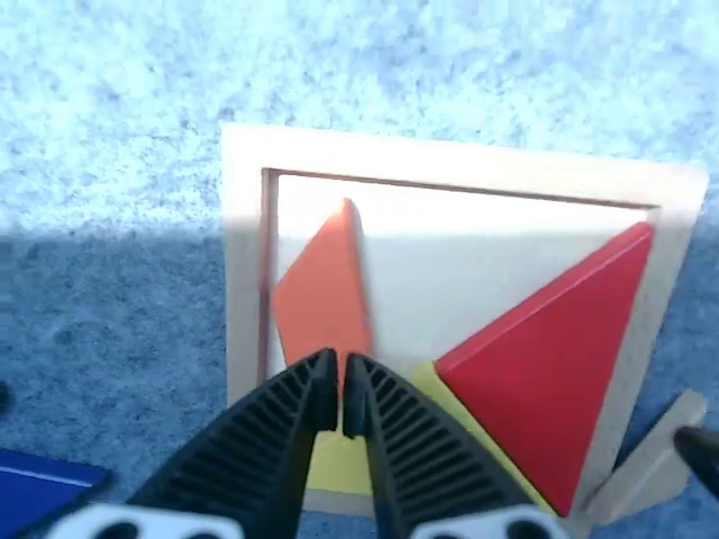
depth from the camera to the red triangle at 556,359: 14.3 cm
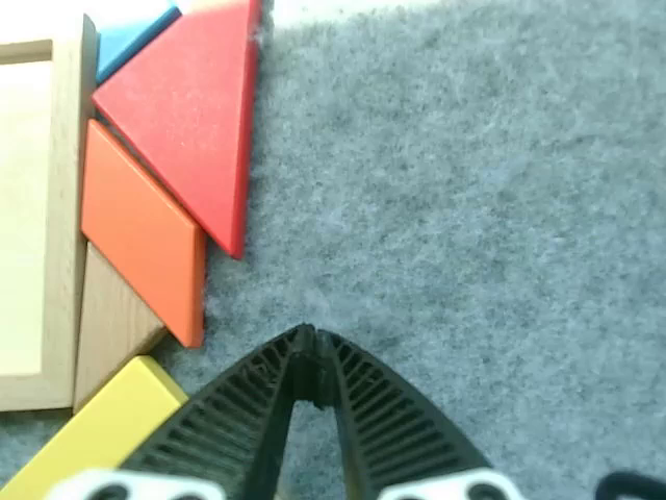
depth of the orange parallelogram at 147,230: 13.5 cm
